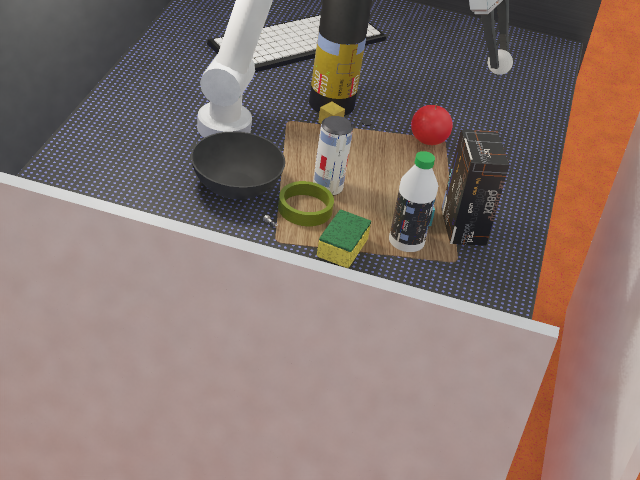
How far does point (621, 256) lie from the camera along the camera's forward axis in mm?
2114

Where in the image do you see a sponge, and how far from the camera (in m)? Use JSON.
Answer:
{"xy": [343, 238], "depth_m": 1.691}

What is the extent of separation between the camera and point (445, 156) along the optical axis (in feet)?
6.46

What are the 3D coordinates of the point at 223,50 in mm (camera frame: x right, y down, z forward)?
(-164, -321, 1825)

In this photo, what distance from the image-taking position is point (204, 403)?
1.56 meters

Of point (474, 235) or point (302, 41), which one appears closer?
point (474, 235)

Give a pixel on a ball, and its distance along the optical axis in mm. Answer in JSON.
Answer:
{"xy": [503, 62], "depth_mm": 1704}

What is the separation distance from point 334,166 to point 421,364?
49.9cm

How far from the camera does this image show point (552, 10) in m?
2.35

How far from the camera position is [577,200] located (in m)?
3.25

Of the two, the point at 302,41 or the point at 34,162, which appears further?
the point at 302,41

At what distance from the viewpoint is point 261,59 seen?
212.4 cm

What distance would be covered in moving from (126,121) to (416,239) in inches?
22.96

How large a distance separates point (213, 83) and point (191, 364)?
21.79 inches

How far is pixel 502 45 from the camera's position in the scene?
1729mm

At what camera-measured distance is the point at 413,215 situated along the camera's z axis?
1699mm

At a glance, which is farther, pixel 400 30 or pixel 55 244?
pixel 400 30

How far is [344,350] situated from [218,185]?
444 mm

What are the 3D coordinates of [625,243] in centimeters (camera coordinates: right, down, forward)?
(59.9, 0.7, 210.8)
